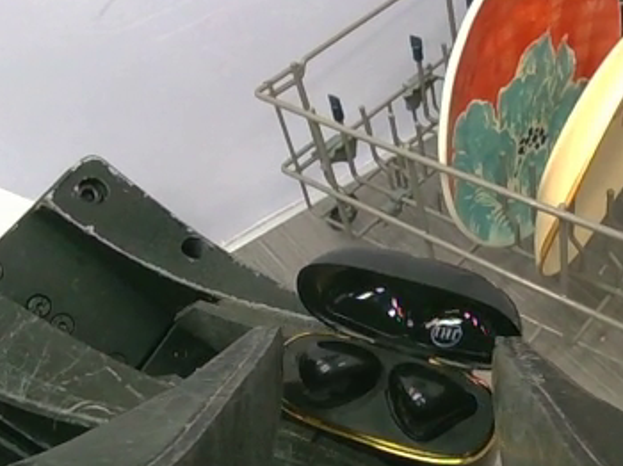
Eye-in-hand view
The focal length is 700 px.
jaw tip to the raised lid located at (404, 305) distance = 1.2 cm
